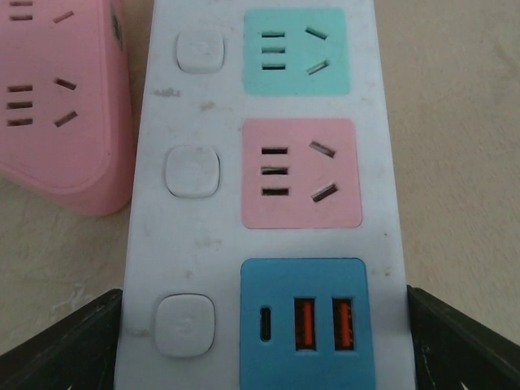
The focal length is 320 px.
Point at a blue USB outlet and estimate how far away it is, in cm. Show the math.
Location: (302, 321)
Edges: (240, 324), (370, 324)
Apparent size = 370 - 240 = 130 px
True size ~ 3.3 cm
Distance from the camera = focal length * true size / apparent size = 320 * 3.3 / 130 = 8.1 cm
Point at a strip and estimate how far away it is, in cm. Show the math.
Location: (203, 236)
Edges: (132, 195), (396, 195)
Apparent size = 396 - 132 = 264 px
True size ~ 7.7 cm
Distance from the camera = focal length * true size / apparent size = 320 * 7.7 / 264 = 9.3 cm
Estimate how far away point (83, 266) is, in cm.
12.5
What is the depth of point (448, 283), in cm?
11.6
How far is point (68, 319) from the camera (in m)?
0.073
